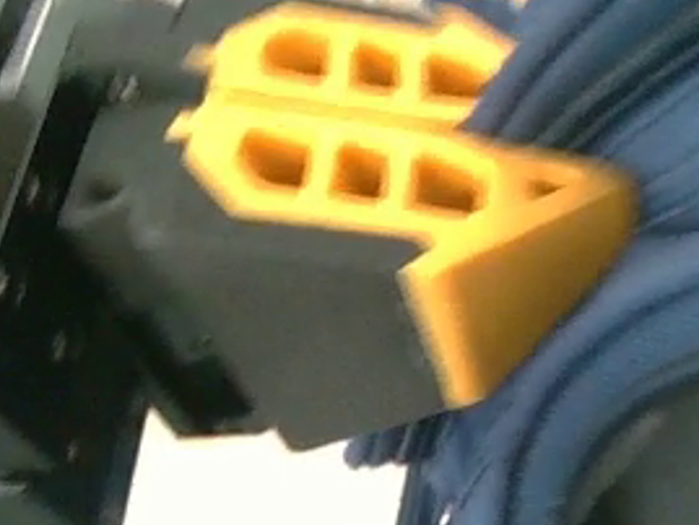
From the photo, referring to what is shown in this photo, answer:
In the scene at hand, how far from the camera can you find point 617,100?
0.130m

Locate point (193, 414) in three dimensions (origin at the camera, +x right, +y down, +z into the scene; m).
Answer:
(-0.023, 0.023, 0.153)

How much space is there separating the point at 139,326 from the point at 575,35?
0.070 meters

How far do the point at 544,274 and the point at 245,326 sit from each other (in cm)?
3.9

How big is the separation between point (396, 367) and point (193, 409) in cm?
3.6

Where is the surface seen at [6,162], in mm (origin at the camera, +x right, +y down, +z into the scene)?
(-42, -12, 132)

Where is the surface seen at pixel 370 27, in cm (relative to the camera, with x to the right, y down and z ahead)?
(0.3, -3.4, 15.0)

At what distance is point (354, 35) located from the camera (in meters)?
0.148

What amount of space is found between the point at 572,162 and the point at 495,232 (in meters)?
0.018

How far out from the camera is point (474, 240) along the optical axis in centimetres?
12.6

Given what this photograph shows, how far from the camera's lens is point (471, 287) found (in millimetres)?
125

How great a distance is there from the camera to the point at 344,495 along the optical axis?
1.538 feet

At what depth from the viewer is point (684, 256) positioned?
4.81 inches

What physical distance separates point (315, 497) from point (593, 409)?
14.41 inches

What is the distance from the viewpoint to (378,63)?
151mm

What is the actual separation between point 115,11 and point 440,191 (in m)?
0.054

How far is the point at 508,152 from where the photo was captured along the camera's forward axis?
0.137m

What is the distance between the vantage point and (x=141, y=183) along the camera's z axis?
132 millimetres
